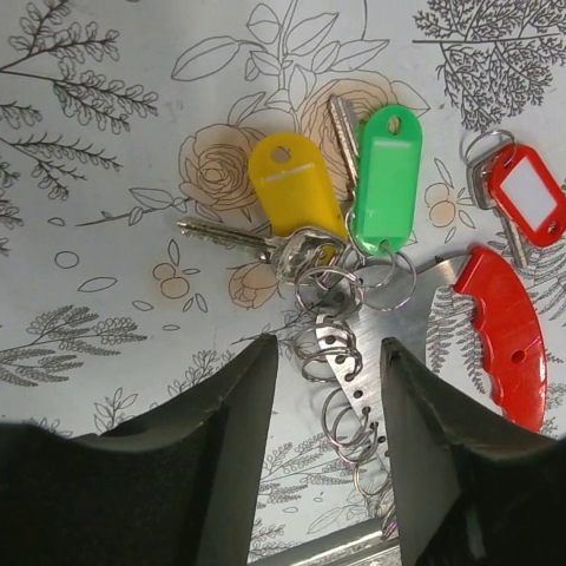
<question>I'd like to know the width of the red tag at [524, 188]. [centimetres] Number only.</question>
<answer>2.3</answer>
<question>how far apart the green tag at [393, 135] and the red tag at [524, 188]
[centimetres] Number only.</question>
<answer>5.8</answer>
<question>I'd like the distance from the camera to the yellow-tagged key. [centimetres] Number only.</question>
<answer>13.2</answer>
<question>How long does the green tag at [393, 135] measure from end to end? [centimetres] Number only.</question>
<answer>4.9</answer>
